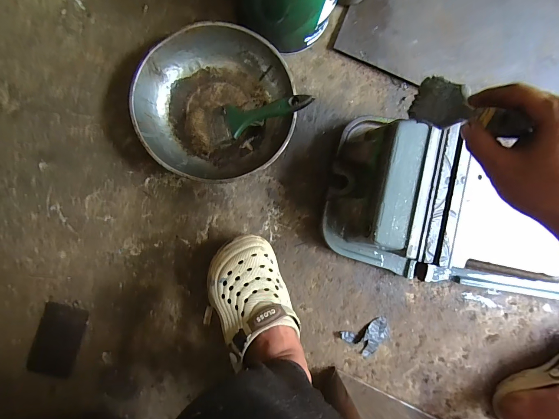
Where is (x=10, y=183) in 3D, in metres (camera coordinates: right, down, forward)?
(-0.439, -0.043, 0.486)

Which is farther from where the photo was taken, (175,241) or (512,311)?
(512,311)

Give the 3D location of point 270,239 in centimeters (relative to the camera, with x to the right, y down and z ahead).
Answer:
(-1.6, 5.2, 52.3)

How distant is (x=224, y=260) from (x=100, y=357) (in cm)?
29.2

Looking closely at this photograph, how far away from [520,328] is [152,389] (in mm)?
686

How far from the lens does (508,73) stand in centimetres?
54.4

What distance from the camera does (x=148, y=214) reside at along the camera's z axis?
0.51 m

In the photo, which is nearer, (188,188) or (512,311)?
(188,188)

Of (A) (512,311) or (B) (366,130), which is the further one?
(A) (512,311)

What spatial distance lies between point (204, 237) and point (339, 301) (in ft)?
0.88

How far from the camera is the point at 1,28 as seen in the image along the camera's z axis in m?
0.49

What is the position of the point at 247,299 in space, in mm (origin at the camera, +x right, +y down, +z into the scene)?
(-49, 139, 461)

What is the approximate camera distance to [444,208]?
1.316 ft

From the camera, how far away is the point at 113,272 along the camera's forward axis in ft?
1.67

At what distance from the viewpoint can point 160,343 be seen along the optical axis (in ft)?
1.71

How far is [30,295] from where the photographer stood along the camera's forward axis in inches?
19.74

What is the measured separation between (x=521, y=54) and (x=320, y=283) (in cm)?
57.4

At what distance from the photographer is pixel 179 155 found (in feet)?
1.61

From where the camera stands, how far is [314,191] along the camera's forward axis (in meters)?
0.54

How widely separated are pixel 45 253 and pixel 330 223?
1.563ft

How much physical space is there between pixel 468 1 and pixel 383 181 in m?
0.44
